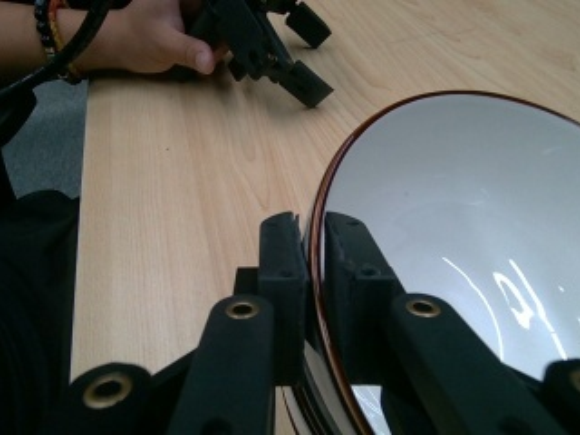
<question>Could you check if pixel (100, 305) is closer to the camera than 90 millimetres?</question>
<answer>No</answer>
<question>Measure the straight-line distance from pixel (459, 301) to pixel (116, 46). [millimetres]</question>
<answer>About 323 millimetres</answer>
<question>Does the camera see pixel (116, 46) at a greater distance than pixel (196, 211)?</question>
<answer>Yes</answer>
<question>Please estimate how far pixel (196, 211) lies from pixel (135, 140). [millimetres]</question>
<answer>About 96 millimetres</answer>
